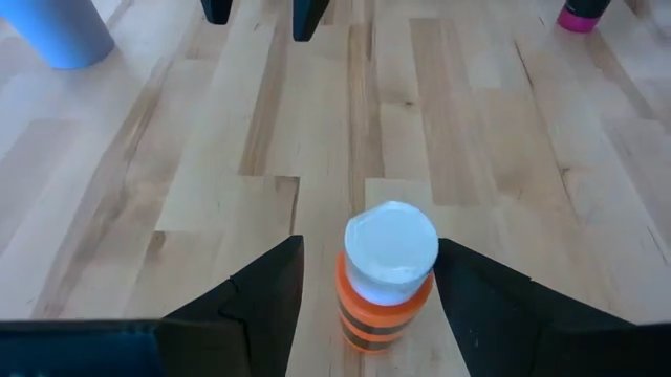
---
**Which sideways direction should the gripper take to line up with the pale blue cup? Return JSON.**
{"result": "left"}

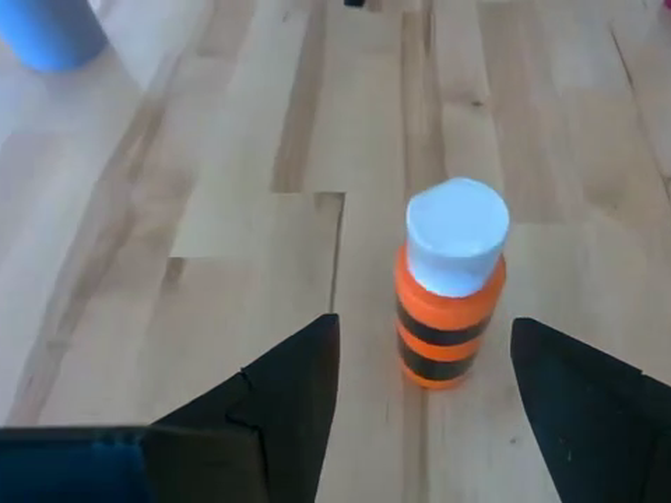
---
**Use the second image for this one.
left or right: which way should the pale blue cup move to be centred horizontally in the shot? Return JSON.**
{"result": "right"}

